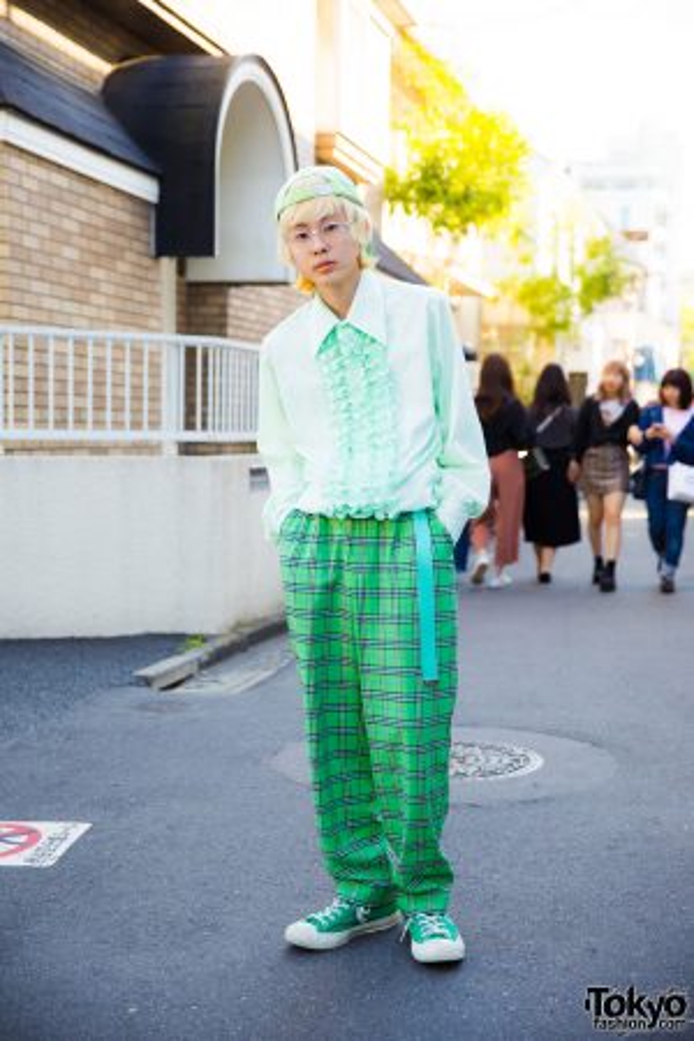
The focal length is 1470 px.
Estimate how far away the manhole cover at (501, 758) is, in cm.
604.7
